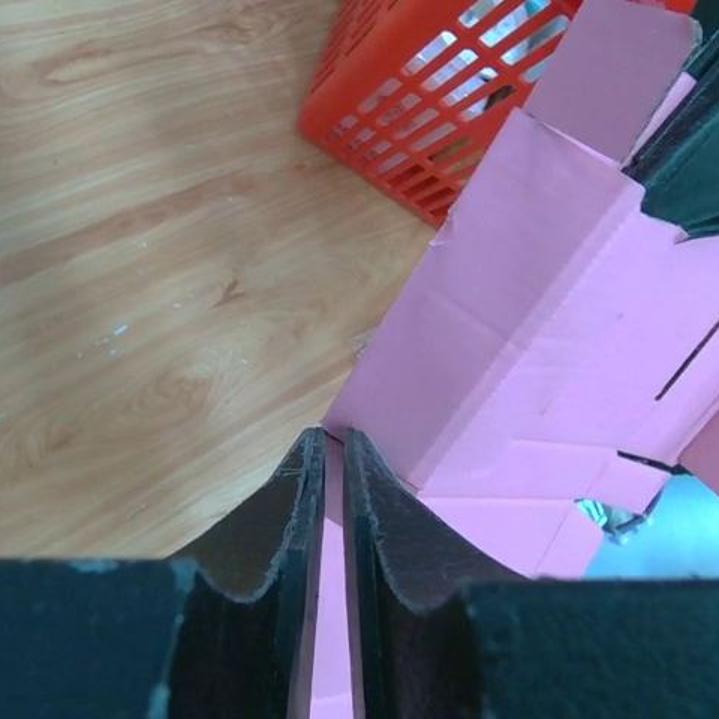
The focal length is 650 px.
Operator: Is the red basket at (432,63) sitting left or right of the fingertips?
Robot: right
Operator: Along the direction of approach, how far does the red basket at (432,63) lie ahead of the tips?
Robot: 26.5 cm
